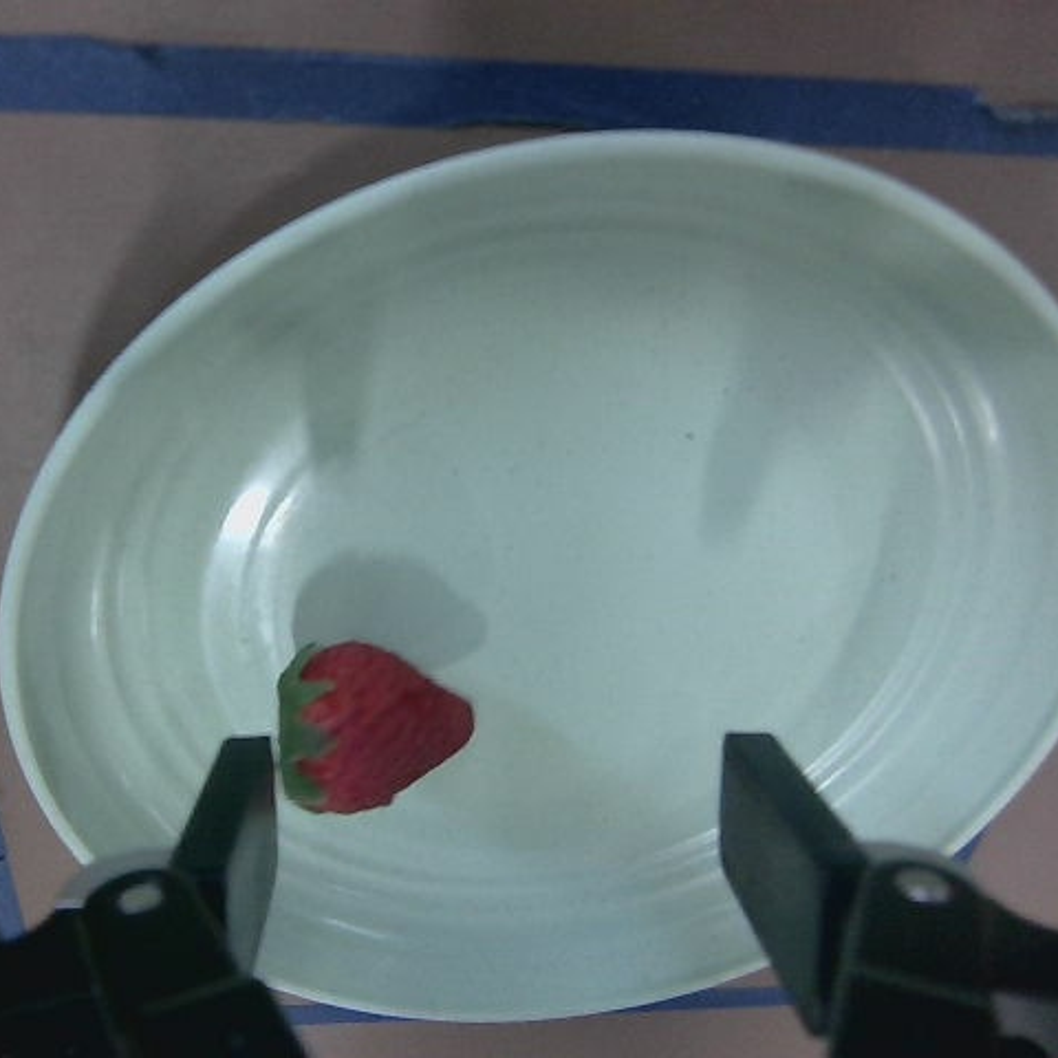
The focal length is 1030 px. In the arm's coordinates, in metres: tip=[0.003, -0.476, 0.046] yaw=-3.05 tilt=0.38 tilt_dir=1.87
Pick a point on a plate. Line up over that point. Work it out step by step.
Plate: at (684, 439)
Where the gripper would land: (470, 603)
Offset right in the image ~ 0.037 m
Offset up in the image ~ 0.034 m
Image right, in the arm's axes = (cos(yaw), sin(yaw)) = (cos(-3.05), sin(-3.05)) = (-0.996, -0.091)
Image up, in the arm's axes = (-sin(yaw), cos(yaw)) = (0.091, -0.996)
Move = offset right * image right + offset up * image up = 0.037 * (-0.996, -0.091) + 0.034 * (0.091, -0.996) = (-0.034, -0.037) m
New position = tip + move = (0.003, -0.476) + (-0.034, -0.037) = (-0.031, -0.513) m
Distance to move = sqrt((-0.034)**2 + (-0.037)**2) = 0.050 m
Lined up already (within 0.02 m)? 0.050 >= 0.02, so no
